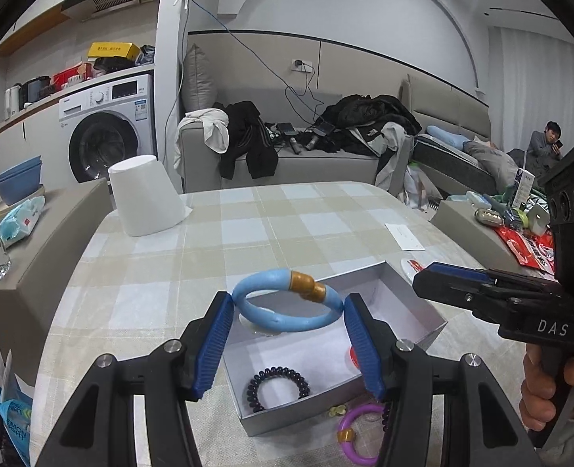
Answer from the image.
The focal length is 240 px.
1. Tell me the distance between the camera and the checked desk at <247, 222>.
a. 17 inches b. 73 inches c. 35 inches d. 152 inches
a. 17 inches
2. Tell me the distance between the camera and pixel <412, 100>.
a. 146 inches b. 71 inches c. 301 inches d. 34 inches
b. 71 inches
3. Tell me the distance between the camera and the open white box at <414, 305>.
a. 15 inches b. 8 inches
b. 8 inches
4. Tell me the distance between the camera and pixel <274, 195>.
a. 36 inches b. 63 inches c. 21 inches d. 12 inches
c. 21 inches
